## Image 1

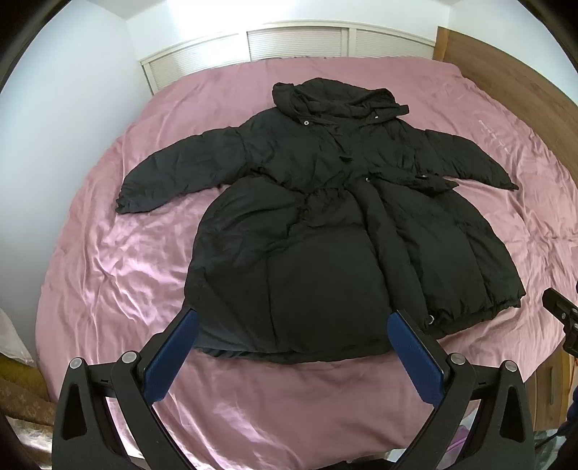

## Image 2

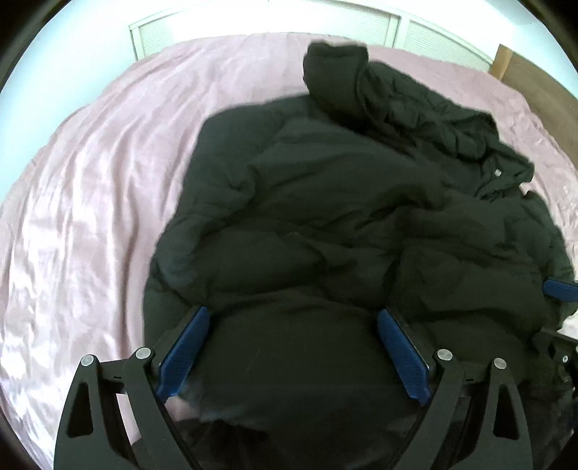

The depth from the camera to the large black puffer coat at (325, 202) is 12.4 centimeters.
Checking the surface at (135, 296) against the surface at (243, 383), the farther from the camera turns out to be the surface at (135, 296).
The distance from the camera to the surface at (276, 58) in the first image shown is 97.4 centimeters.
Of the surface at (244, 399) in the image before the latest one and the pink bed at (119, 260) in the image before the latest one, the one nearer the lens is the surface at (244, 399) in the image before the latest one.
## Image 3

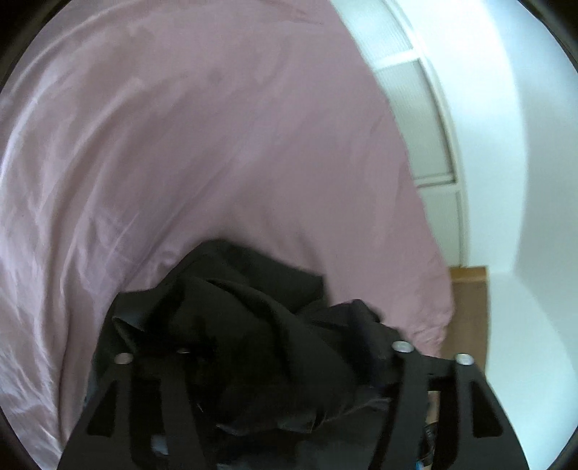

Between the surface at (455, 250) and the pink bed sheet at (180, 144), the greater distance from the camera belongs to the surface at (455, 250).
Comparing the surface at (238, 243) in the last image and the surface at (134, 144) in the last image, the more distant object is the surface at (238, 243) in the last image.
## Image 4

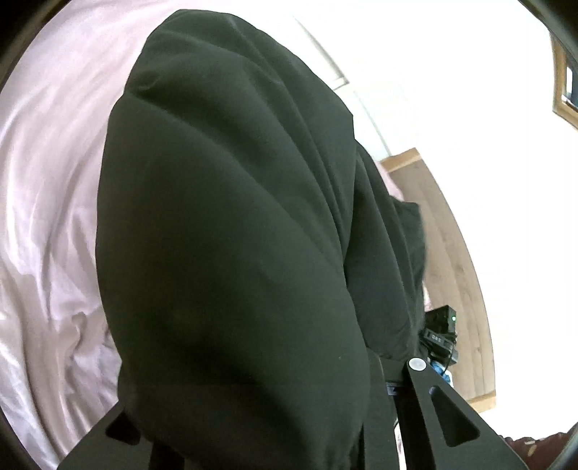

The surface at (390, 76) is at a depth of 91.1 centimeters.
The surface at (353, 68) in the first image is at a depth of 85.1 centimeters.
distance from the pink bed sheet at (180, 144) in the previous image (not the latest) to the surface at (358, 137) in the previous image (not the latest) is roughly 39.9 centimeters
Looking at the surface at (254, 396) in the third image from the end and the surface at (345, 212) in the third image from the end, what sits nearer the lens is the surface at (254, 396) in the third image from the end.
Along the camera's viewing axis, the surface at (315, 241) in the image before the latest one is 29.7 centimeters out.
